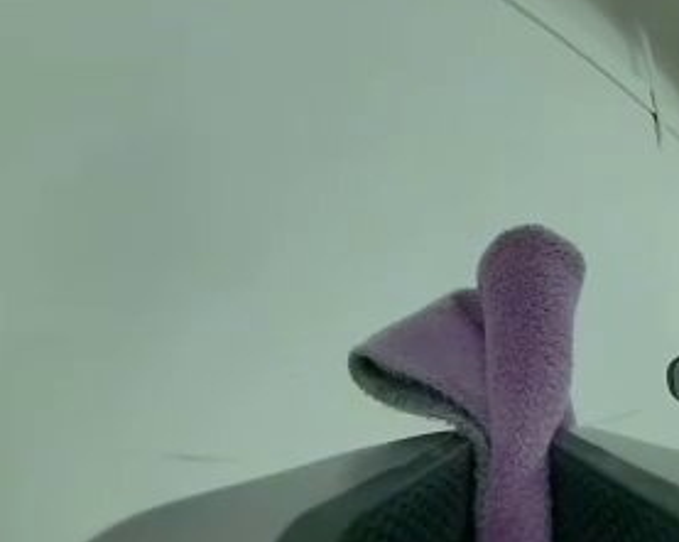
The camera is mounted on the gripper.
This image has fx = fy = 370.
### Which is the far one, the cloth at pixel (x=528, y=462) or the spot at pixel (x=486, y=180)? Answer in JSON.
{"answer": "spot at pixel (x=486, y=180)"}

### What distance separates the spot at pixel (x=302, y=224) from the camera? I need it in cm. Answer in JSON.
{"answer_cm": 56.2}

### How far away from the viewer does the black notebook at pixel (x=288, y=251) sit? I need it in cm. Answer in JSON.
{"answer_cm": null}

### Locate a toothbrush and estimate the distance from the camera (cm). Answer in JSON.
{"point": null, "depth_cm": null}

